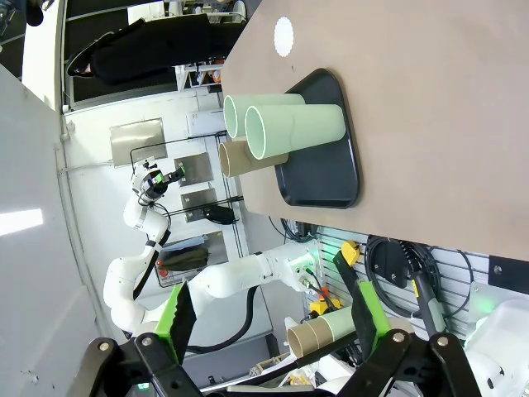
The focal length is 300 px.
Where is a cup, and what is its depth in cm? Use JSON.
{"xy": [278, 130], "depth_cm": 43.9}
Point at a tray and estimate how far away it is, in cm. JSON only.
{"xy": [318, 177], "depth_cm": 62.9}
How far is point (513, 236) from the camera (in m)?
0.25
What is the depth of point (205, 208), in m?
4.24
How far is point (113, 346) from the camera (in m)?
0.09
